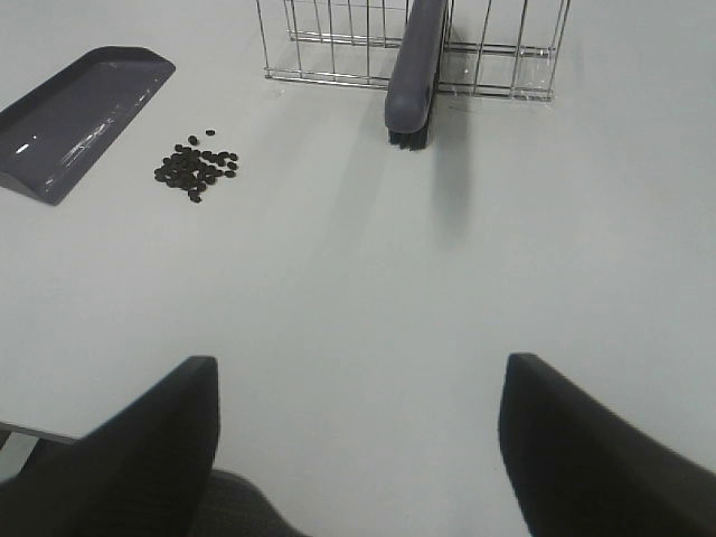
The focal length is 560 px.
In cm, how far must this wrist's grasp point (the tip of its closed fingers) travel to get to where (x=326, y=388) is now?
26.3

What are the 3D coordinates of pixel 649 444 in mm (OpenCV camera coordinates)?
(42, 29, 83)

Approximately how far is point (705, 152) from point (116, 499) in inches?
22.29

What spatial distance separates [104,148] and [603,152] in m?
0.465

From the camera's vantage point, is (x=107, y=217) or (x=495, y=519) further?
(x=107, y=217)

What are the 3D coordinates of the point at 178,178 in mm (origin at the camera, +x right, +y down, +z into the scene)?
(-163, -64, 508)

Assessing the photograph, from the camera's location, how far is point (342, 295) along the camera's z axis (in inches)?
16.63

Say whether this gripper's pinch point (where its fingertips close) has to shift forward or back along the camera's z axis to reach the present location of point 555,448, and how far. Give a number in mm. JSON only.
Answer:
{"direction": "back", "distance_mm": 27}

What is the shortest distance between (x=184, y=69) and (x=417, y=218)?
1.091 feet

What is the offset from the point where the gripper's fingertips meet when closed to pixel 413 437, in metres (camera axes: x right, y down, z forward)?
(0.034, 0.087, 0.232)

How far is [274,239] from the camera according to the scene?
0.460 m

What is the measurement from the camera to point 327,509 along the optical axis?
1.076 ft

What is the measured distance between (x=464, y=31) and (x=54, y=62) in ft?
1.531

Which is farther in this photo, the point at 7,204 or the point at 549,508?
the point at 7,204

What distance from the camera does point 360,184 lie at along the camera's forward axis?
0.498 m

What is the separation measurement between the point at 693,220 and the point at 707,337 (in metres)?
0.111

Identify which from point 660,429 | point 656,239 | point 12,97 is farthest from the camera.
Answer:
point 12,97

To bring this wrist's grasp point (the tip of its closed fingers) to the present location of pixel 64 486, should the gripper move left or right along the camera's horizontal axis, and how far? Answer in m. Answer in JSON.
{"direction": "left", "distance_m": 0.037}

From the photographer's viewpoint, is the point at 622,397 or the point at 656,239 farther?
the point at 656,239

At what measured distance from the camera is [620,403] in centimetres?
36.2

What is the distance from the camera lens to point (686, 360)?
379 millimetres

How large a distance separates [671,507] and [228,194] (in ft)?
1.516

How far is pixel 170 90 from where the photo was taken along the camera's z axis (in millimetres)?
596

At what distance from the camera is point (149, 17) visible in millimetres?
693

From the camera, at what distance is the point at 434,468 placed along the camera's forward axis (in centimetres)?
34.0

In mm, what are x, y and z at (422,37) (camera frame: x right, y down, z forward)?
(50, -166, 440)

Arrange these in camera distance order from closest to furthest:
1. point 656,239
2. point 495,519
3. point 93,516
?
point 93,516 → point 495,519 → point 656,239
